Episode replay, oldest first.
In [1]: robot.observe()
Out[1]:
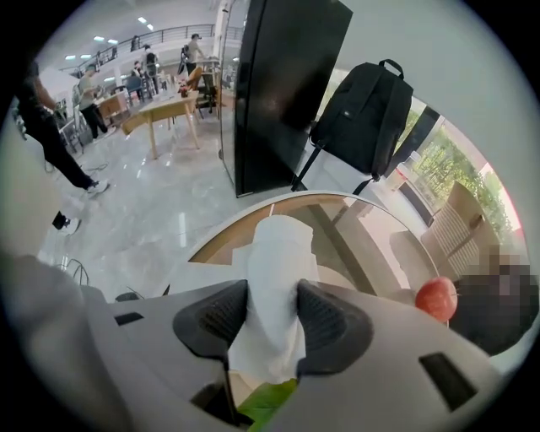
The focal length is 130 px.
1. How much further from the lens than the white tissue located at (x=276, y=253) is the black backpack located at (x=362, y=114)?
The black backpack located at (x=362, y=114) is 26.4 centimeters farther back.
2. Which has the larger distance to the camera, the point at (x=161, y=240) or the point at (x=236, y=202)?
That would be the point at (x=236, y=202).
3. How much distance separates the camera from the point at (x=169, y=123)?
Approximately 132.1 centimeters.
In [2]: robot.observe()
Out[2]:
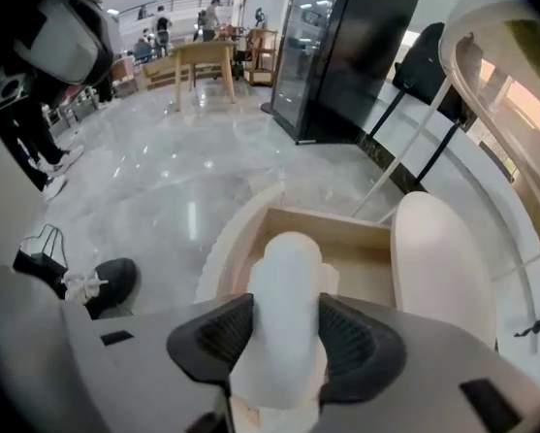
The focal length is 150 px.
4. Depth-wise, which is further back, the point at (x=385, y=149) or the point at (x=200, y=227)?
I think the point at (x=385, y=149).
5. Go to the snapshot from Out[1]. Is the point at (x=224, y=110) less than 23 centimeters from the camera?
No.
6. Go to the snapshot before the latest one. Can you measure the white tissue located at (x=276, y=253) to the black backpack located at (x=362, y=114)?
~64.0 centimeters
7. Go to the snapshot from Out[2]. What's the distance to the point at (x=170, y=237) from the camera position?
Approximately 36.3 centimeters.
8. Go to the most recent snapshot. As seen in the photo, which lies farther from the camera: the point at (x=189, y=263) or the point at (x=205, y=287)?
That's the point at (x=189, y=263).
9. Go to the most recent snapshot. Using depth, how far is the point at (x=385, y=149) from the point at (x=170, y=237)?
Just about 99.9 centimeters.
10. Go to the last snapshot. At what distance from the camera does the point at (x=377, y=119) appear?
Depth: 60.0 centimeters.
